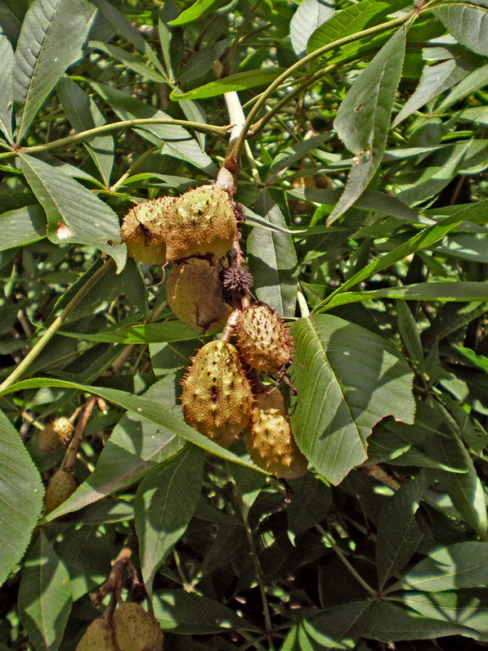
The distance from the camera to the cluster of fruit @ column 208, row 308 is 0.280 meters.
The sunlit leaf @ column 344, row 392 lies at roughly 0.248 meters from the camera.
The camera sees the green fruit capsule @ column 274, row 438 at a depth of 0.259 meters.
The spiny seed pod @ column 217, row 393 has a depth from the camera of 0.254 meters.
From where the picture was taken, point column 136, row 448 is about 0.265 meters away.
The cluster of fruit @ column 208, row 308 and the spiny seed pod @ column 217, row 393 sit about 0.041 meters from each other.
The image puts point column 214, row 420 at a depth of 0.254 meters.
